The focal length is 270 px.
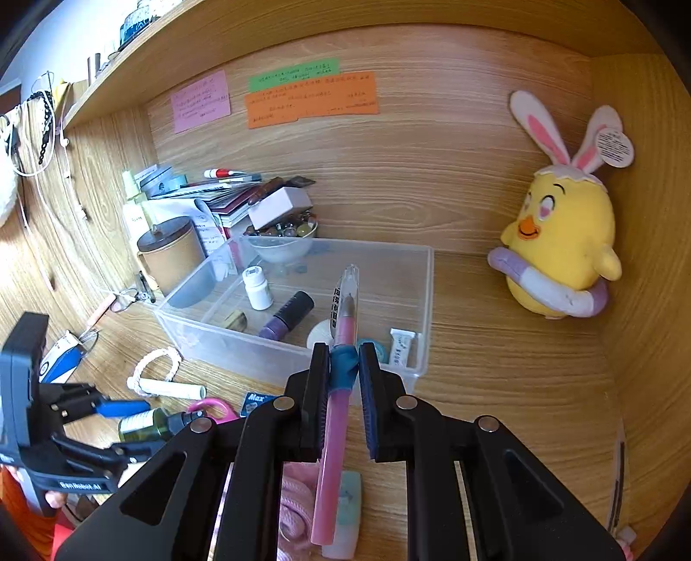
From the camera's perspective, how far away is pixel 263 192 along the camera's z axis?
34.3 cm

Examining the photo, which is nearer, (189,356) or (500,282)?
(189,356)

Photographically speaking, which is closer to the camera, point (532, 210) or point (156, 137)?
point (532, 210)

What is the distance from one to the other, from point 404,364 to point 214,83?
498mm

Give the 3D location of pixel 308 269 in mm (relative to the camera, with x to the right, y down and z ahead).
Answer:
(-41, -22, 344)

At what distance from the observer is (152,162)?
423 millimetres

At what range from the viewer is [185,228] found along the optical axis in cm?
30.9

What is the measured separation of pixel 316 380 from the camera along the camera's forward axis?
9.1 centimetres

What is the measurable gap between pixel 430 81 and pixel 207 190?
34.0 centimetres

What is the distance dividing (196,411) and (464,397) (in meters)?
0.249

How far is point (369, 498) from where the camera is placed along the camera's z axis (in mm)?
149

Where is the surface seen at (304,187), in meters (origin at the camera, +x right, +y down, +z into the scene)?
(-0.055, -0.154, 0.394)

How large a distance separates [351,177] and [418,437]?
369mm

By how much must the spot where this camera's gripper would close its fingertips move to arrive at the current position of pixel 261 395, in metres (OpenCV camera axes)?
(-0.074, 0.064, 0.096)

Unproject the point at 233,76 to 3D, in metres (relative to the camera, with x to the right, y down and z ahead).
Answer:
(-0.171, -0.338, 0.303)

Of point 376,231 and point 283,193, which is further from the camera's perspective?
point 376,231

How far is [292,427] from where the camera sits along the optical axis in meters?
0.072

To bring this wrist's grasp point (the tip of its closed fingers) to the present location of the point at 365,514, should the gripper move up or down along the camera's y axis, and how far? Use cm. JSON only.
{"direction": "down", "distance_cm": 12.6}

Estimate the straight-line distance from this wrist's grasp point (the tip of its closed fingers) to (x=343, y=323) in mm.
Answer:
19

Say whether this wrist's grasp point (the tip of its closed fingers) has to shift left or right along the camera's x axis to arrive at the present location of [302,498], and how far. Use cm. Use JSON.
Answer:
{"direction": "left", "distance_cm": 2.5}

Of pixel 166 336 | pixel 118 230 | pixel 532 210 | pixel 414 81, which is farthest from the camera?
pixel 118 230

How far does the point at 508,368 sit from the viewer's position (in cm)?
21.9

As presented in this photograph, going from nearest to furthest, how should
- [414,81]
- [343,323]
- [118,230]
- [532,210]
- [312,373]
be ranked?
[312,373] < [343,323] < [532,210] < [414,81] < [118,230]

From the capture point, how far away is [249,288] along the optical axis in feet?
1.009

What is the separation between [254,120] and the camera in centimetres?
35.0

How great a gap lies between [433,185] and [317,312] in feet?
0.776

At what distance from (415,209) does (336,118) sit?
0.577 ft
